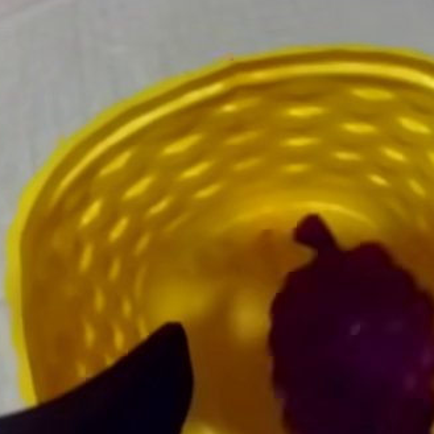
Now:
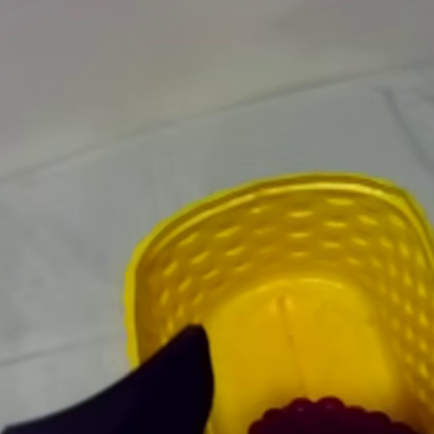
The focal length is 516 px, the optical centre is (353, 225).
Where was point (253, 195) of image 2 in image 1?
[225, 84]
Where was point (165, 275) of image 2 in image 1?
[83, 223]
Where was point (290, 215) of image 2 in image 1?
[286, 113]
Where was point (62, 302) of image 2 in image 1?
out of view
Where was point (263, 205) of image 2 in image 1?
[241, 99]
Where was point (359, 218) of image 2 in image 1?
[400, 120]
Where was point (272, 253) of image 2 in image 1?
[255, 169]
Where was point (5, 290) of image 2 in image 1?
out of view
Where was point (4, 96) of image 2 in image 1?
out of view
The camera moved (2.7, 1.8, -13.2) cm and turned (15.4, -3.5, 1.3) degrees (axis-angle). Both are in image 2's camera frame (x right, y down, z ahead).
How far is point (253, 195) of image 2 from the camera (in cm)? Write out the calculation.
In image 1: (225, 84)
Lens distortion: too large to triangulate
Depth by eye ≈ 31.2 cm
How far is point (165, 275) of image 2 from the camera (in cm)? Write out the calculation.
In image 1: (83, 223)
Lens distortion: too large to triangulate
Depth by eye ≈ 30.6 cm
